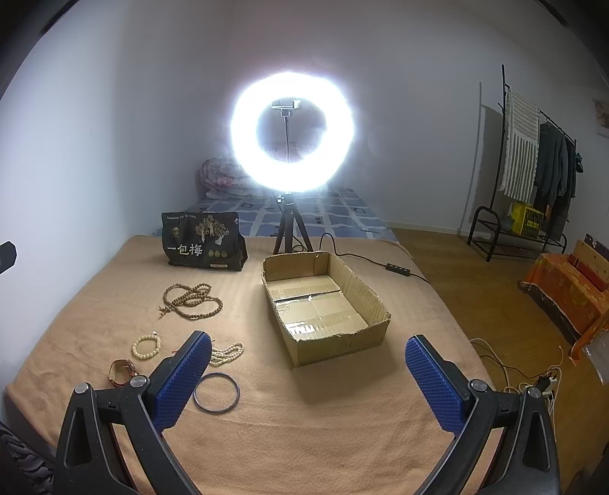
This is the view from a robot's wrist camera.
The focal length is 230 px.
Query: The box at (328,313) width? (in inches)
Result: about 7.2 inches
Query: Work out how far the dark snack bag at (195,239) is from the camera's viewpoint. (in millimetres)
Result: about 562 millimetres
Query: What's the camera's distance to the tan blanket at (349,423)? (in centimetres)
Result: about 25.7 centimetres
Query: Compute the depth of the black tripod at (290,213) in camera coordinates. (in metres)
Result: about 0.560 metres
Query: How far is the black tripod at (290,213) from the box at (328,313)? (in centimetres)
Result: about 25.9 centimetres
